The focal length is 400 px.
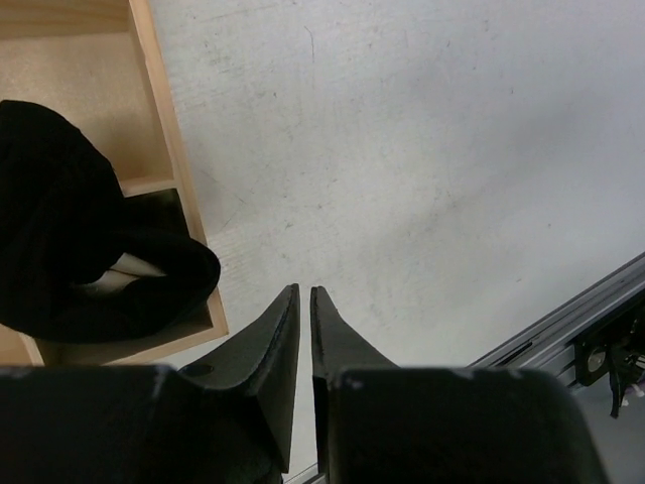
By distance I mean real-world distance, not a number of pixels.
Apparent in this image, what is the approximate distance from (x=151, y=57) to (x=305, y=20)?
0.109 m

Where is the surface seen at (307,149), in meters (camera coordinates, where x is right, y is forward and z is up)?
(-0.008, 0.251, 0.061)

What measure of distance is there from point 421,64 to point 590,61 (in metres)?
0.178

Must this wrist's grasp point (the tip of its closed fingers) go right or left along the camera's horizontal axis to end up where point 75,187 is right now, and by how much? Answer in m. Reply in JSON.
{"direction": "left", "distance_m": 0.080}

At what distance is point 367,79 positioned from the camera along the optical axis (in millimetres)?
256

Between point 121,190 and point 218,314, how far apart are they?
7.3 centimetres

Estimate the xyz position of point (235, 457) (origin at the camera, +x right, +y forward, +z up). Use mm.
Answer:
(-13, 60, -32)

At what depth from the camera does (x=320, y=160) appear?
0.256m

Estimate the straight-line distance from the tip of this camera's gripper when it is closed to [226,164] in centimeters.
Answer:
11.6

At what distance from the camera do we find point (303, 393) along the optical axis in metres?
0.292

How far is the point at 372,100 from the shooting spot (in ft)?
0.855

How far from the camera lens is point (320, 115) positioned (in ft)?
0.817

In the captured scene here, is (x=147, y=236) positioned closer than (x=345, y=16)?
Yes

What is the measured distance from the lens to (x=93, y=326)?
12.9 cm

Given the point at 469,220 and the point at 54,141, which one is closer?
the point at 54,141

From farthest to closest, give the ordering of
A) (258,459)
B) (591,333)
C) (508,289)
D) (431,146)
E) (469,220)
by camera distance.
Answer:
(591,333) > (508,289) > (469,220) > (431,146) > (258,459)

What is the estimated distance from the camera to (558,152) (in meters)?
0.345

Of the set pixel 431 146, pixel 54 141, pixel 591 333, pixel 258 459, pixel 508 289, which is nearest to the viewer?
pixel 258 459

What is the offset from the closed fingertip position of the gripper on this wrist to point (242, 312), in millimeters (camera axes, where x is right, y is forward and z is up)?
(-46, 108, -25)

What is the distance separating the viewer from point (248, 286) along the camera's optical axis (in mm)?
255

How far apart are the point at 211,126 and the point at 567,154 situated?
12.23 inches

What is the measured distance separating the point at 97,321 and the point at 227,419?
10.2cm

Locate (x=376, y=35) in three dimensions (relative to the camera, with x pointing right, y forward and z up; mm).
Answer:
(36, 251, 135)

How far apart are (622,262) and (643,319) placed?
0.074m

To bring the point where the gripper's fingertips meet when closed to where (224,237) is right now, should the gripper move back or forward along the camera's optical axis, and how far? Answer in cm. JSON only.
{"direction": "forward", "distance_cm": 9.2}

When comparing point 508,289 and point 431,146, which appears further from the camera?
point 508,289

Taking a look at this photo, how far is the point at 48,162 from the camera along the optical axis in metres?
0.129
